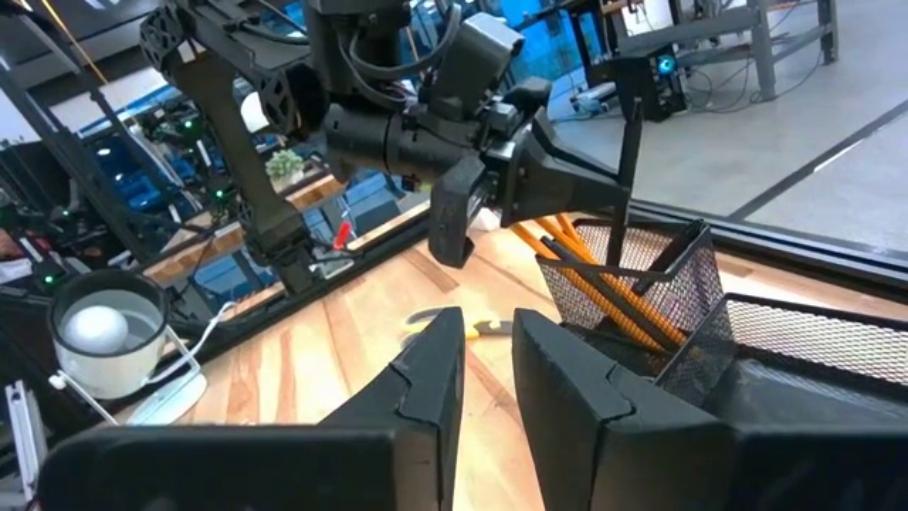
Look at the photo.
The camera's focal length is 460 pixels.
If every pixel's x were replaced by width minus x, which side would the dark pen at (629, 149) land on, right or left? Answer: left
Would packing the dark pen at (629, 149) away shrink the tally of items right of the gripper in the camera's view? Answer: yes
